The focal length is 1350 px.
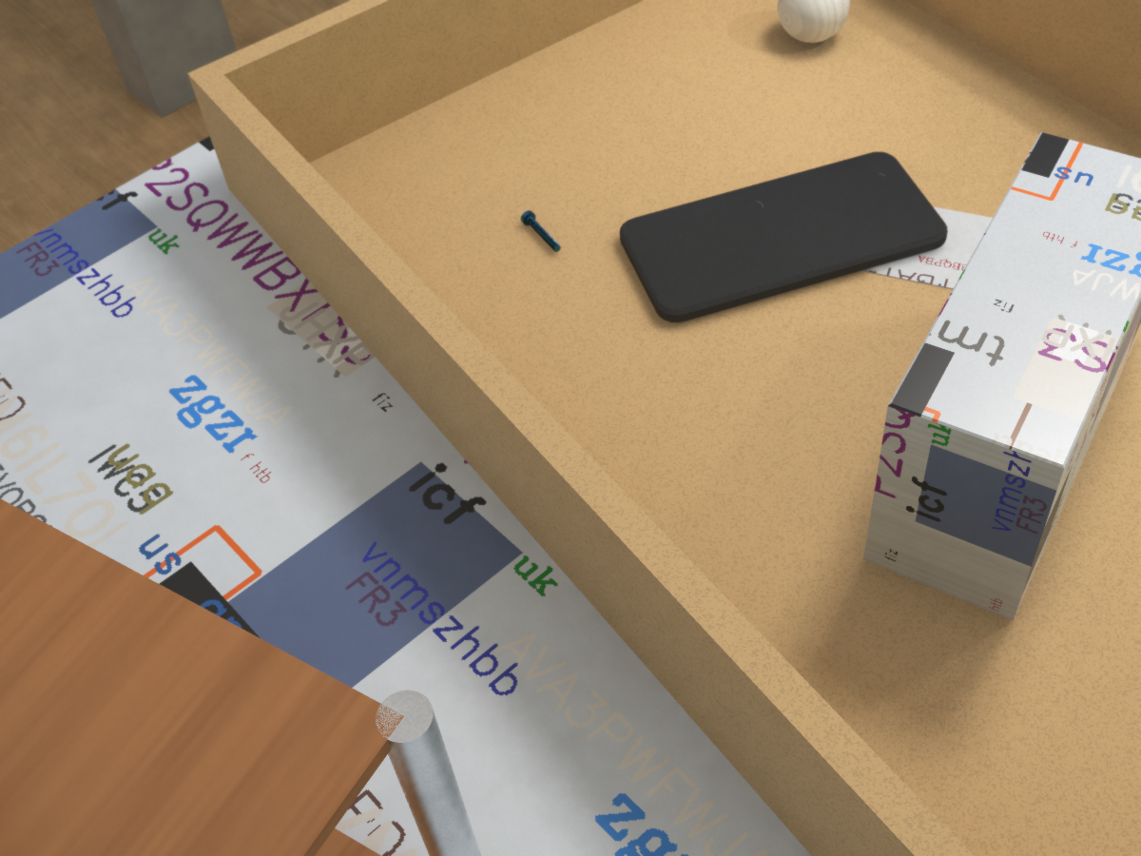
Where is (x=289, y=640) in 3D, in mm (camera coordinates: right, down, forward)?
(-114, 86, 545)

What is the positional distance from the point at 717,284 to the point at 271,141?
0.22 m

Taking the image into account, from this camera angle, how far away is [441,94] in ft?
2.49

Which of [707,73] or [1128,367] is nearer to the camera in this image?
[1128,367]

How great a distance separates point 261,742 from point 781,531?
0.27 m

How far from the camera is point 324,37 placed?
0.69 metres

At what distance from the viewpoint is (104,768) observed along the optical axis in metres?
0.35

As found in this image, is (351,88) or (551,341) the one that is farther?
(351,88)

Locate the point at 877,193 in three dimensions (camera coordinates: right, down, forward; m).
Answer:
(0.152, -0.117, 0.669)

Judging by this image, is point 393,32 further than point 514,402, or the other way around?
point 393,32

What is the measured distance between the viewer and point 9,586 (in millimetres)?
389

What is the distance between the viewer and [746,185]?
27.33 inches

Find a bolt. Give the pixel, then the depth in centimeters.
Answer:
(531, 222), 68.2 centimeters

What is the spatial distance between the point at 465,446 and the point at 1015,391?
0.765 feet

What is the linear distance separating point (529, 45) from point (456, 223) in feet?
0.48

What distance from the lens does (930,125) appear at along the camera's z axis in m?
0.71

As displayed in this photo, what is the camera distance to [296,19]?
6.919 ft

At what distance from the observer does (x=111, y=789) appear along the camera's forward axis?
34.6 centimetres
